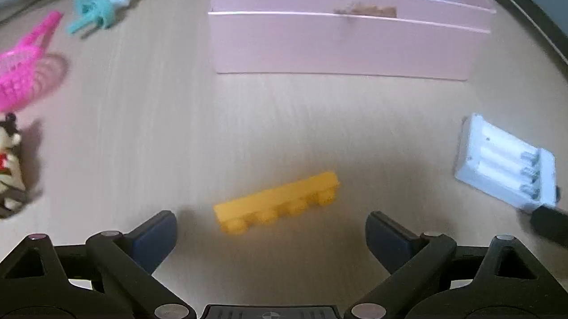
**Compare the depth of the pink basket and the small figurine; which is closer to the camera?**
the small figurine

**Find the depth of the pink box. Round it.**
8 inches

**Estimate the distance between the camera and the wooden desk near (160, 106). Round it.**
8 inches

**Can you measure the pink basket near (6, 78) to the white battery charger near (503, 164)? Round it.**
13 inches

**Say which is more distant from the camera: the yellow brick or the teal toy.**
the teal toy

